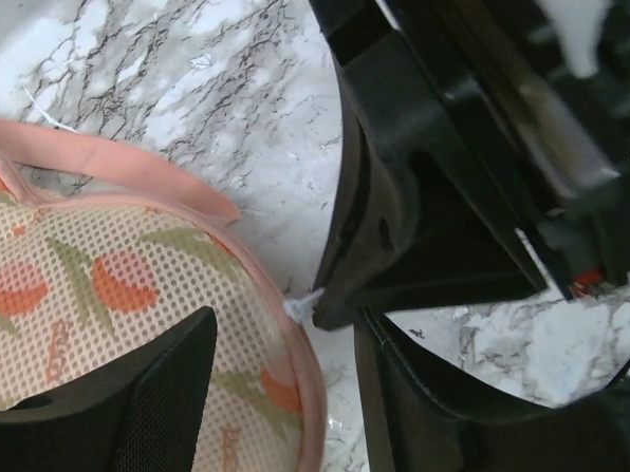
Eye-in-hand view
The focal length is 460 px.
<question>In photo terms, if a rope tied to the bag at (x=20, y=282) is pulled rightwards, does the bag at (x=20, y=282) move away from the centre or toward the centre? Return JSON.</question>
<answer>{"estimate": "toward the centre"}</answer>
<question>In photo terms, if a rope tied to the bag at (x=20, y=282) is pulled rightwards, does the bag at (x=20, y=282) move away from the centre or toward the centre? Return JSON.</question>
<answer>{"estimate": "toward the centre"}</answer>
